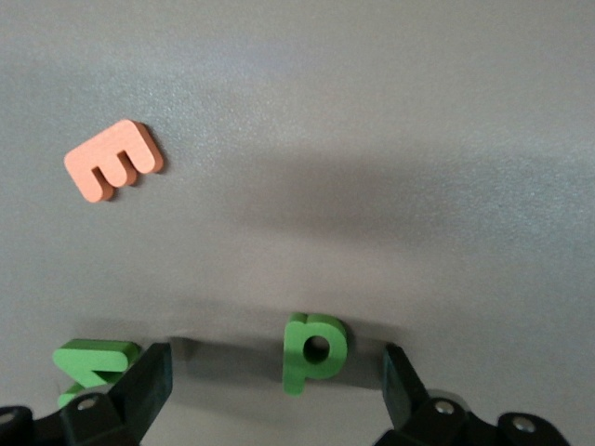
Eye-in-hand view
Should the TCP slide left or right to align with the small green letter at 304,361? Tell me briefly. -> To center on the small green letter at 304,361, the arm must translate right.
